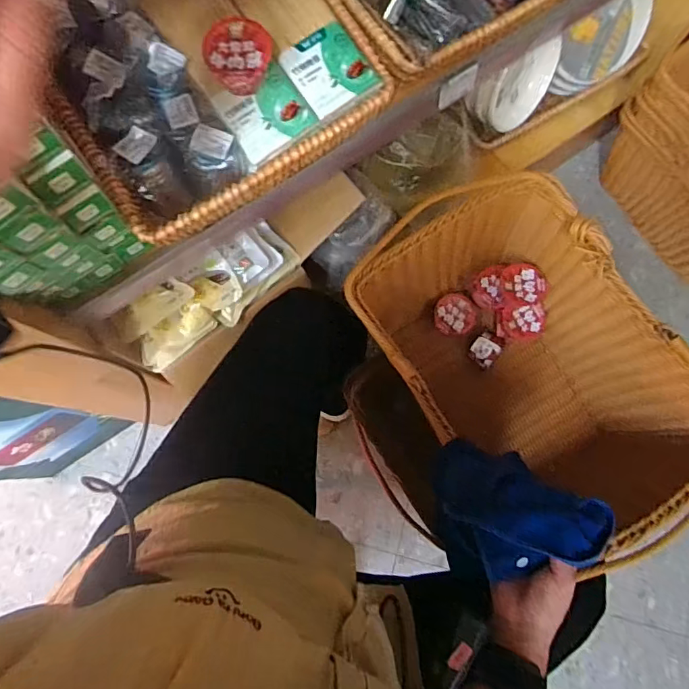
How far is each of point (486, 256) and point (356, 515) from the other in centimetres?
59.7

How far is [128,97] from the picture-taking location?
1.839 ft

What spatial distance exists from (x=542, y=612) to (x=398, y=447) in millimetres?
591

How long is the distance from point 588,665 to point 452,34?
1.132 m

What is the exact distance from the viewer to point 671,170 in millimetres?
1059

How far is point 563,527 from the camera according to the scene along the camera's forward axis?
484 millimetres

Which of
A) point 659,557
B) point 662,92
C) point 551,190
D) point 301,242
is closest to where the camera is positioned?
point 551,190

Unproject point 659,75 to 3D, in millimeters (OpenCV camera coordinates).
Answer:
(592, -505, 959)

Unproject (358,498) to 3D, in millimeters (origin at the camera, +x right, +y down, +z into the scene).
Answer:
(30, 328, 1090)

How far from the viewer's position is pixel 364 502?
1.088m

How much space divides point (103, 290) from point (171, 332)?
0.524ft

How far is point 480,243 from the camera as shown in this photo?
2.690 feet

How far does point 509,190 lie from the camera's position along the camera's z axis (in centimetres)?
72.4

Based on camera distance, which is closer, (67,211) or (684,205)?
(67,211)

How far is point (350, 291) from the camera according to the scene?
67.2cm

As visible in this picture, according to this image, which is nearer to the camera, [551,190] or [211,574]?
[211,574]

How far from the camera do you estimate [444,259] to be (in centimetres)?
79.0

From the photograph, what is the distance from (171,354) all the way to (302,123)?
424mm

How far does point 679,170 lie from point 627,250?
235mm

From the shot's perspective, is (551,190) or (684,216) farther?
(684,216)

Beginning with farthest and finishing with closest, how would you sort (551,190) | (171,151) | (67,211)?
(551,190), (171,151), (67,211)

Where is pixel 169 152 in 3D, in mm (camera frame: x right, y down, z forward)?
(-193, -213, 565)

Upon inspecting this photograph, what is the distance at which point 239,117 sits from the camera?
21.99 inches
